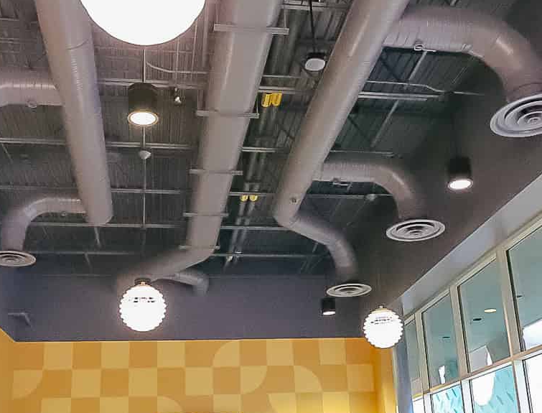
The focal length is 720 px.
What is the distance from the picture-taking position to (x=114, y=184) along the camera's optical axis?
1099cm

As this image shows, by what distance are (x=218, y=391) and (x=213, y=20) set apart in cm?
754

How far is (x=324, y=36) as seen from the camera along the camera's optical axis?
757 cm

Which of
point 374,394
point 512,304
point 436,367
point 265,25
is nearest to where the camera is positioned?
point 265,25

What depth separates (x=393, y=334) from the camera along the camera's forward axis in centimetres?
858

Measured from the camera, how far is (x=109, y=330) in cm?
1317

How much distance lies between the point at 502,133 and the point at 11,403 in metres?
9.96

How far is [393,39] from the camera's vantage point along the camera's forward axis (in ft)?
19.9

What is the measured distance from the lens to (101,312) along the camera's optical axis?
1335 cm

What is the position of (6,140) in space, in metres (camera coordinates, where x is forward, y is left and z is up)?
(8.48, 2.88, 0.69)

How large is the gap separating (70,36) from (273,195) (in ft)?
17.6

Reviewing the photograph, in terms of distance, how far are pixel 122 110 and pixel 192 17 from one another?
6.27m

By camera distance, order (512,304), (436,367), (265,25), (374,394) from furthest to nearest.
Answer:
(374,394)
(436,367)
(512,304)
(265,25)

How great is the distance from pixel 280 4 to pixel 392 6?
816 mm

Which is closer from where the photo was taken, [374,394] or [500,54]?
[500,54]

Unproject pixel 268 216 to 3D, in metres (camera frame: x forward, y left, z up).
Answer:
(11.78, 0.00, -0.19)

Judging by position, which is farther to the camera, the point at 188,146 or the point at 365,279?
the point at 365,279

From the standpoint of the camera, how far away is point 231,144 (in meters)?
7.54

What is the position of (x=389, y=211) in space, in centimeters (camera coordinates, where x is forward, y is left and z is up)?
(1132, -189, -9)

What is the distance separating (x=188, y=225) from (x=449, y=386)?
177 inches

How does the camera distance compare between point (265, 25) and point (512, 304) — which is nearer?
point (265, 25)

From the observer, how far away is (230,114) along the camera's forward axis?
6915mm

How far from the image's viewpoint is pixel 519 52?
605 centimetres
